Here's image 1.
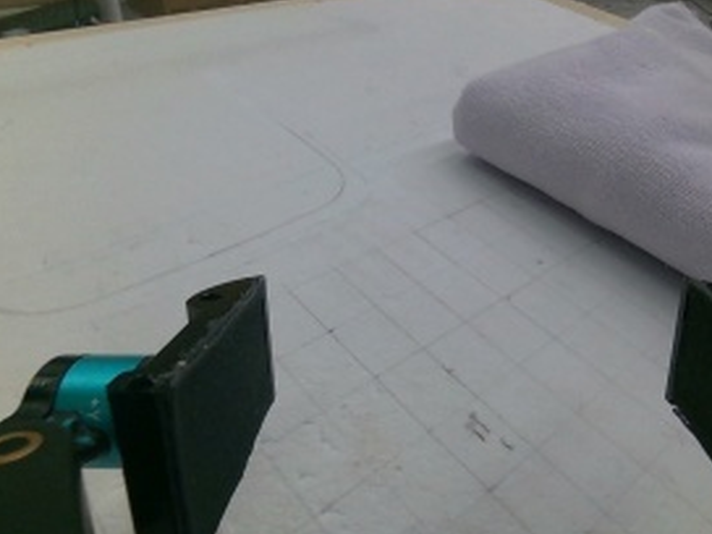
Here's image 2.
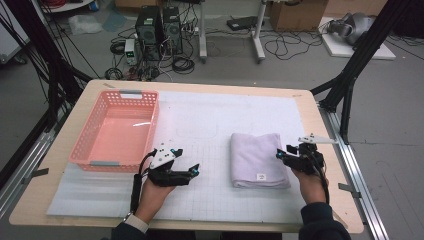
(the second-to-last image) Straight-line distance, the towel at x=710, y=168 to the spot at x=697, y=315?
0.14 m

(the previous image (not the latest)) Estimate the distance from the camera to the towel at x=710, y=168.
0.20 m

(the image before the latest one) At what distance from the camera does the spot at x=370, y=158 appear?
0.27 m

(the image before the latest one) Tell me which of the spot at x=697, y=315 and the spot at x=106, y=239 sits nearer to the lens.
the spot at x=697, y=315

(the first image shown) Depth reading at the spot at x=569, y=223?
0.24 m

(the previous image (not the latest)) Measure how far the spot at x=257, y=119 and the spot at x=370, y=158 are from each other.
0.07 m

